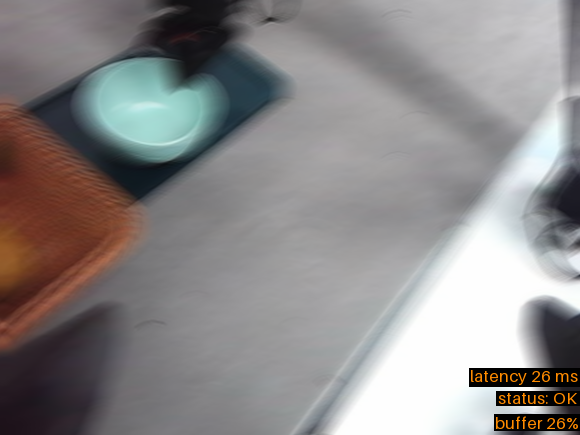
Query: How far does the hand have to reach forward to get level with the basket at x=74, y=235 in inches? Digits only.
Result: 13.5
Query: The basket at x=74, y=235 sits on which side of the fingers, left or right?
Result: left
